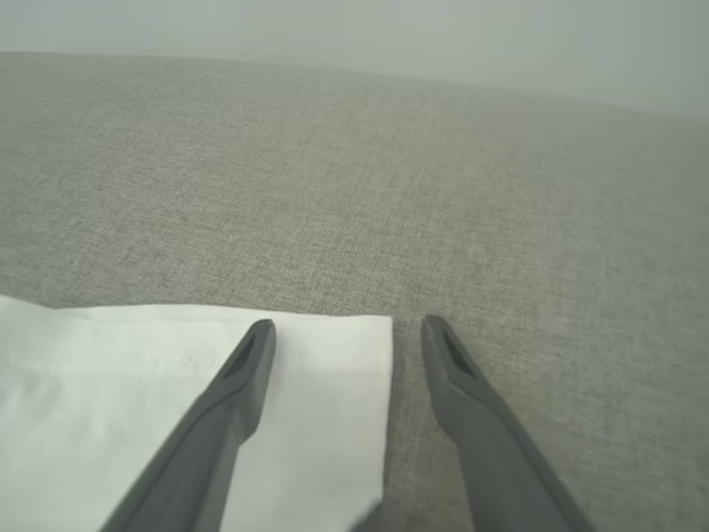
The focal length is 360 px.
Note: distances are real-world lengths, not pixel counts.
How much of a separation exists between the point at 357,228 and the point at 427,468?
0.268 feet

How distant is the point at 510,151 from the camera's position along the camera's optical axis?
0.15m

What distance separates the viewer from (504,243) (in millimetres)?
124

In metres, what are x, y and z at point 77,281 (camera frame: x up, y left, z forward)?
(-0.005, 0.102, 0.129)

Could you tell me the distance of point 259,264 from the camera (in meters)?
0.13

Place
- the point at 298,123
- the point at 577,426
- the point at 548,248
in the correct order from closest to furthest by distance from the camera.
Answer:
the point at 577,426, the point at 548,248, the point at 298,123

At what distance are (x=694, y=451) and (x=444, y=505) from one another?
60 mm

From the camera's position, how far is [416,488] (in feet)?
0.28

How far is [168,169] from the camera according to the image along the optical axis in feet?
0.56

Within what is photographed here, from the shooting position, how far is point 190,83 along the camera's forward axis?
221 mm

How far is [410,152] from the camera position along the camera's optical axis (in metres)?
0.16

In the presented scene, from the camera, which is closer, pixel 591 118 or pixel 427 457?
pixel 427 457

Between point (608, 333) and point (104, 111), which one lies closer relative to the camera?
point (608, 333)

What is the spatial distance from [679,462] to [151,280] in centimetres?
16.0

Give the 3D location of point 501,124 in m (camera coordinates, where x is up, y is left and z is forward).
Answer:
(0.061, -0.063, 0.164)

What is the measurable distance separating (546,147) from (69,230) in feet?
0.65

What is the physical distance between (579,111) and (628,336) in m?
0.11

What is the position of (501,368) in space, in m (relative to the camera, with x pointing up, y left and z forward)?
(-0.028, -0.039, 0.098)

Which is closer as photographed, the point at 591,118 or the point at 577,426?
the point at 577,426

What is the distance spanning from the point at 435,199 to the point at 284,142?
7.8 cm

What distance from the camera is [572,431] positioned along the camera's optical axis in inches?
3.44

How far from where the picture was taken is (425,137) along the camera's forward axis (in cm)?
16.4

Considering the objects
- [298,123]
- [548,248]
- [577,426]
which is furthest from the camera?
[298,123]
